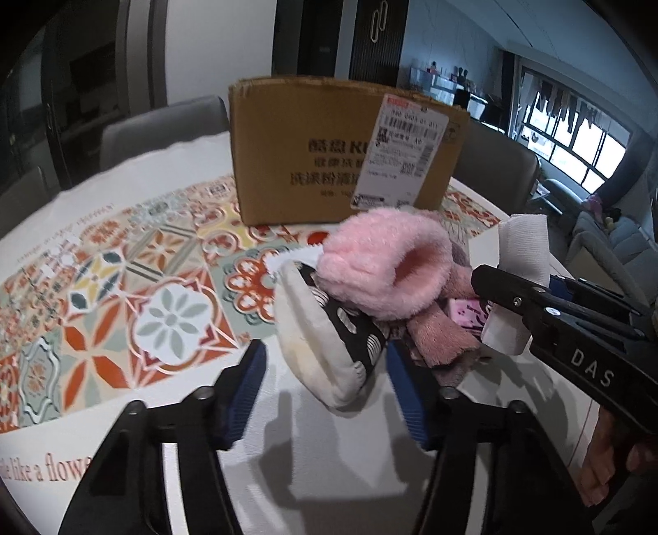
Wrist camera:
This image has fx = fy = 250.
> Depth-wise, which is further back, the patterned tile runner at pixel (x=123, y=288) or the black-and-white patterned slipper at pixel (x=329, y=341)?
the patterned tile runner
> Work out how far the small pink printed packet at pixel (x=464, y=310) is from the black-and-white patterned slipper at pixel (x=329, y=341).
0.11 meters
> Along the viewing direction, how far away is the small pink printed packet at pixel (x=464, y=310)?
0.17 meters
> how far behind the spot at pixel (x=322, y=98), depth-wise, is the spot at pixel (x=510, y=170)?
0.22 meters
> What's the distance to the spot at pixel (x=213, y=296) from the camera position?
0.19 meters
